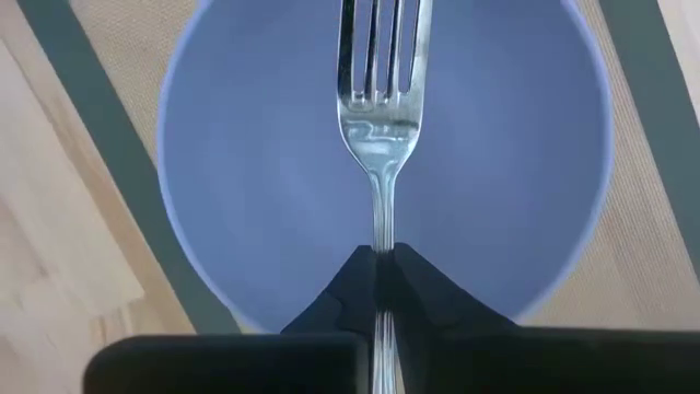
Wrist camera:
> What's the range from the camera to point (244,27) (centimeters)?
Roughly 12.7 centimeters.
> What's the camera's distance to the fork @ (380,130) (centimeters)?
Roughly 11.0 centimeters.
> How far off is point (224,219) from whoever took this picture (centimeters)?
Roughly 13.6 centimeters.
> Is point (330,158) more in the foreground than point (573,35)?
No.
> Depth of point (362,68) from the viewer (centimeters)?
Roughly 10.9 centimeters.
